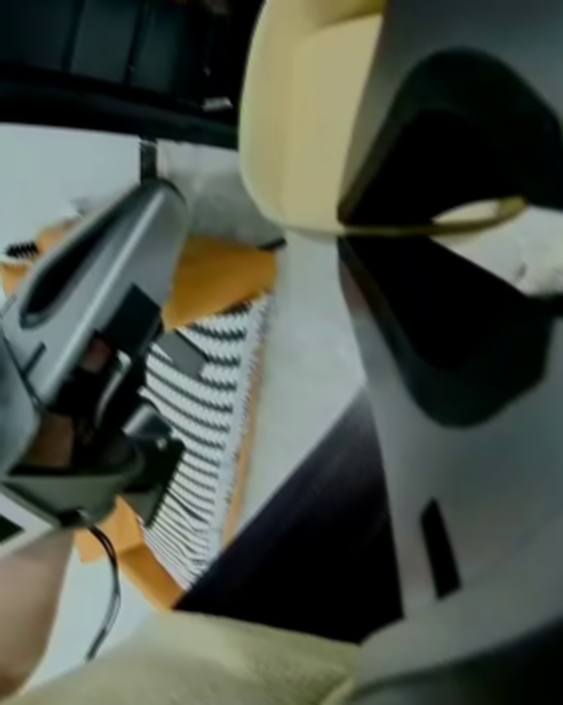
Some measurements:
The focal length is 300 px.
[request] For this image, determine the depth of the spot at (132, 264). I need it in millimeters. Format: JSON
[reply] {"estimate_mm": 98}
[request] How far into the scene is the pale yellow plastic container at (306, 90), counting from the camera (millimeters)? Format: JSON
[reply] {"estimate_mm": 128}
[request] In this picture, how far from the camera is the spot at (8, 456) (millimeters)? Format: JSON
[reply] {"estimate_mm": 74}
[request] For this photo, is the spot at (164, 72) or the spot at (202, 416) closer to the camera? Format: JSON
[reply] {"estimate": "spot at (164, 72)"}
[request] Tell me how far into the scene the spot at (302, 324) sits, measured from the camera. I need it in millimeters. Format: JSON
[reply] {"estimate_mm": 932}
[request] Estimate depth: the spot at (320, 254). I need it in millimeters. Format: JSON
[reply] {"estimate_mm": 812}
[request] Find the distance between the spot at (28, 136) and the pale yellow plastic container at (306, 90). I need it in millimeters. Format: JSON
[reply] {"estimate_mm": 912}
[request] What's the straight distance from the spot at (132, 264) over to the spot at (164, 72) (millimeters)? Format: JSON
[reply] {"estimate_mm": 605}
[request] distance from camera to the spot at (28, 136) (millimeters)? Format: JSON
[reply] {"estimate_mm": 492}
